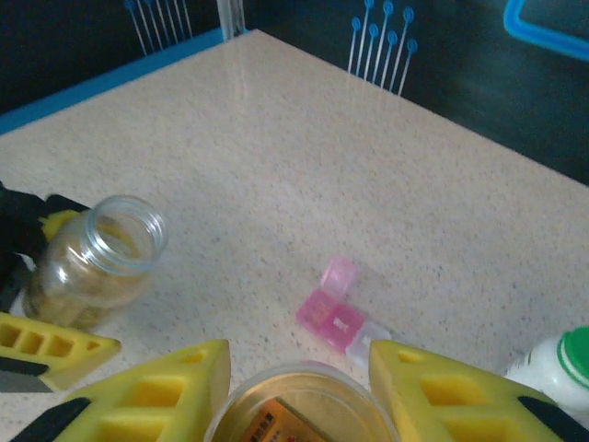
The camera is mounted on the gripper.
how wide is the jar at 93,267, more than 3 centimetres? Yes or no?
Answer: Yes
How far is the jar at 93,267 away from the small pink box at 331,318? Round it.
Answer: About 23 centimetres
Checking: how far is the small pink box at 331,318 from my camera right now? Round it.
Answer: About 34 centimetres
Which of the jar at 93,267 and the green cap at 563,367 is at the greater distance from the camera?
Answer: The green cap
